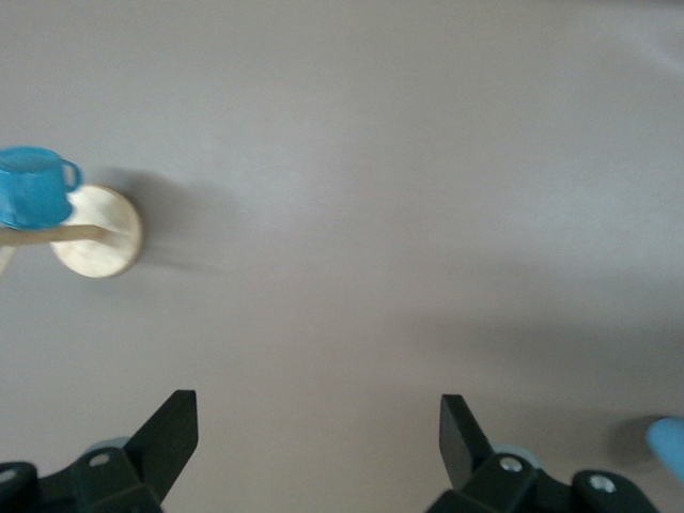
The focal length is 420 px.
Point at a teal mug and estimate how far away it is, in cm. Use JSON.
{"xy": [32, 183], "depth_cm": 42.7}
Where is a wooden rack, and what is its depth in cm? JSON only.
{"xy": [98, 231], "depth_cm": 57.2}
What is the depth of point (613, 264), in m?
0.54
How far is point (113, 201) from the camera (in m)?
0.57
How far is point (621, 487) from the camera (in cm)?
9.3
